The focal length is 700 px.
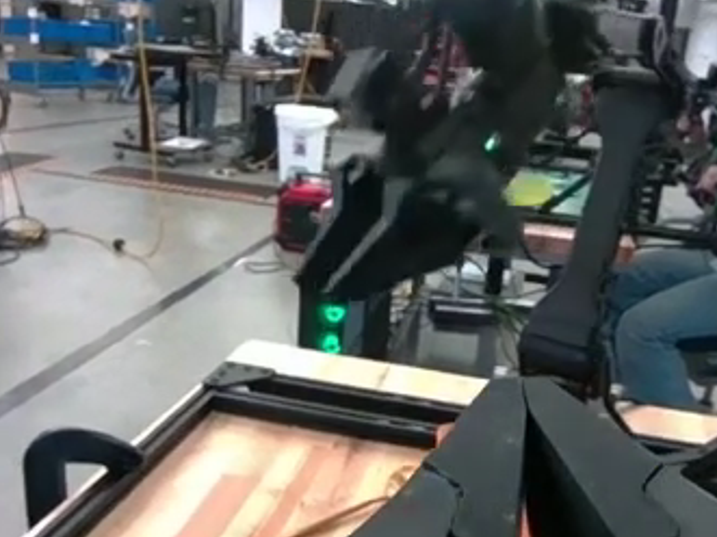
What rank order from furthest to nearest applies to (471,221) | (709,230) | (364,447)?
1. (709,230)
2. (364,447)
3. (471,221)

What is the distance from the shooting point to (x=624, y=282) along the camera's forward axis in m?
1.976

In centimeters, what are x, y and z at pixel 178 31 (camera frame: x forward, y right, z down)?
(552.3, -131.5, -177.1)

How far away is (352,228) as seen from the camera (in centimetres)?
45.7

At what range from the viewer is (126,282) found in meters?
3.685

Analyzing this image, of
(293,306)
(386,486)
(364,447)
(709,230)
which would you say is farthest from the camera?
(293,306)

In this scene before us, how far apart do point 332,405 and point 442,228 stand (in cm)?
42.9

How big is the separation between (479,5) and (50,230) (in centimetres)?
443.3

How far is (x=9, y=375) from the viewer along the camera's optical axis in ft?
8.938

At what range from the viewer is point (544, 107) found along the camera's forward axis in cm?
44.2

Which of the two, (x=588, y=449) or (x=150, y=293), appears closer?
(x=588, y=449)

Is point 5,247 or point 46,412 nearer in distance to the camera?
point 46,412

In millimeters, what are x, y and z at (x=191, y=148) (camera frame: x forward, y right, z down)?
(5844, -1296, -953)

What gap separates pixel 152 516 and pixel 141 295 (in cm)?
304.6

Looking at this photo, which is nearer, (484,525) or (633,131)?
(484,525)

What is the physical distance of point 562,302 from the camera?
66.2cm

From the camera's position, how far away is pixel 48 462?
0.642m

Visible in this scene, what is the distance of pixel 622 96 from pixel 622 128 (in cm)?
3.2

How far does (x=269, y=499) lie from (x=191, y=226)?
420.1cm

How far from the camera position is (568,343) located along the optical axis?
0.645 meters

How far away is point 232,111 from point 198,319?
3100 mm

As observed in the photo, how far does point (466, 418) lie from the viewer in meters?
0.087

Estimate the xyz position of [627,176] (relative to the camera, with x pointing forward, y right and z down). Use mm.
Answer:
(661, 263, -91)
